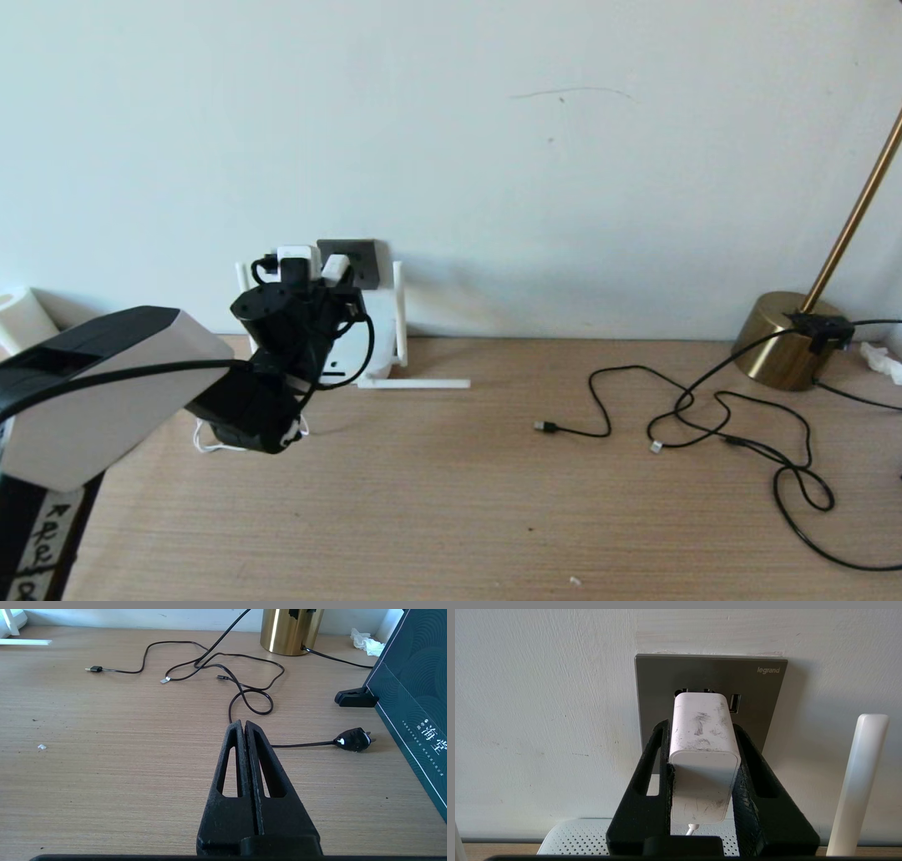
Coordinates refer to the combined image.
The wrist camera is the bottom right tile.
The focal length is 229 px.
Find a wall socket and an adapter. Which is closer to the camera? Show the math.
Wall socket: at (762, 697), depth ≈ 14.1 cm
Adapter: at (703, 749), depth ≈ 9.4 cm
Comparison: 9.4 < 14.1
Closer: adapter
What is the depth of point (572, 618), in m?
0.127
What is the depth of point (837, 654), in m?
0.136
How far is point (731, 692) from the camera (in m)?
0.140
